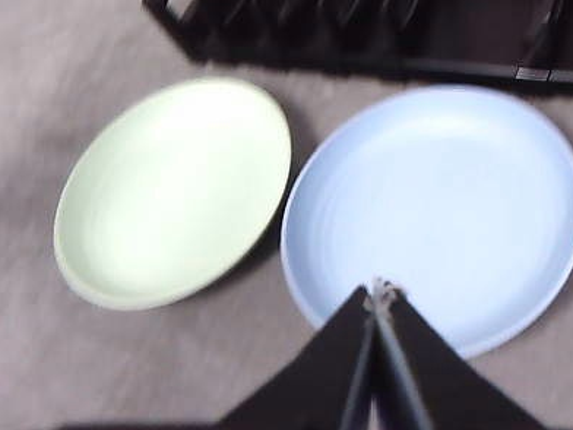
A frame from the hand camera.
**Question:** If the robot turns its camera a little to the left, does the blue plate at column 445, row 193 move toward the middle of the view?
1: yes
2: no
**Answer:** 2

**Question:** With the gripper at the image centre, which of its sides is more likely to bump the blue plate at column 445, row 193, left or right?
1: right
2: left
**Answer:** 1

